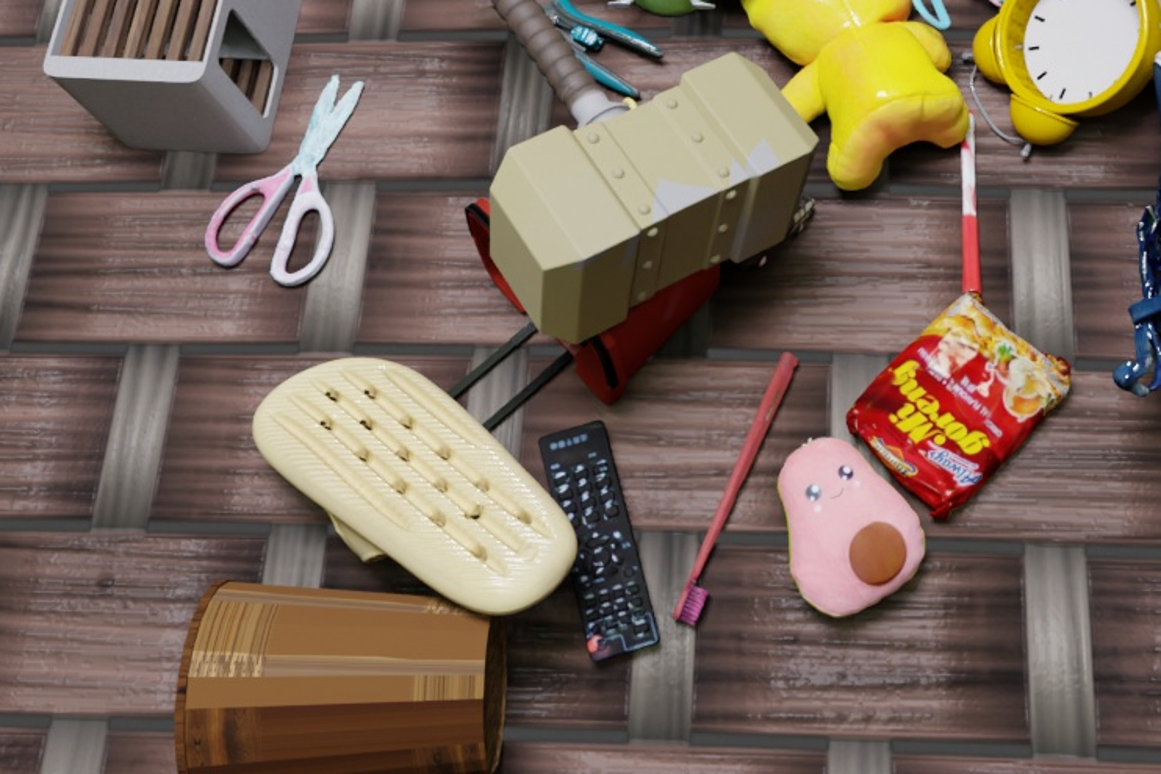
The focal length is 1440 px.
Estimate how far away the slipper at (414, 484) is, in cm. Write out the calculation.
Opposite edges: (298, 372), (540, 600)
Actual span parallel to the image plane ≈ 21.4 cm
Apparent span = √((540 − 298)² + (600 − 372)²) = 332 px
Distance = focal length × actual span ÷ apparent span = 1440 × 21.4 ÷ 332 = 92.8 cm
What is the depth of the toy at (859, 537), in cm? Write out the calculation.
Opposite edges: (846, 440), (846, 617)
Actual span parallel to the image plane ≈ 11.3 cm
Apparent span = 617 − 440 = 177 px
Distance = focal length × actual span ÷ apparent span = 1440 × 11.3 ÷ 177 = 91.9 cm
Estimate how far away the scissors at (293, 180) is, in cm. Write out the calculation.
Opposite edges: (336, 74), (272, 278)
Actual span parallel to the image plane ≈ 15.8 cm
Apparent span = √((336 − 272)² + (278 − 74)²) = 214 px
Distance = focal length × actual span ÷ apparent span = 1440 × 15.8 ÷ 214 = 106.3 cm
